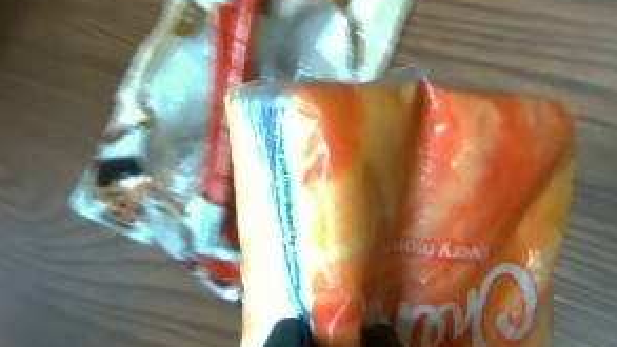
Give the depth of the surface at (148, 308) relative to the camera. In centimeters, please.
39.6 centimetres
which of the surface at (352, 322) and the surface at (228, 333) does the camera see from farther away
the surface at (228, 333)
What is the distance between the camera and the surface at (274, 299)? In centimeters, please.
9.9 centimetres
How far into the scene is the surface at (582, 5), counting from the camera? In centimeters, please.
22.6 centimetres
